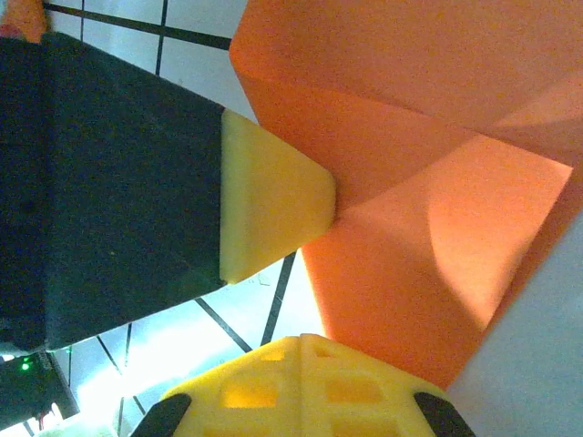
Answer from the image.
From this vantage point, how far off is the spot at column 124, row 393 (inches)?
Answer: 8.9 inches
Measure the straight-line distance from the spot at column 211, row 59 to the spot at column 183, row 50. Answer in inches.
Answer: 0.8 inches
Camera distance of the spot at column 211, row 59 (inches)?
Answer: 5.1 inches
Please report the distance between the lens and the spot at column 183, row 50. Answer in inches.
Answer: 5.6 inches
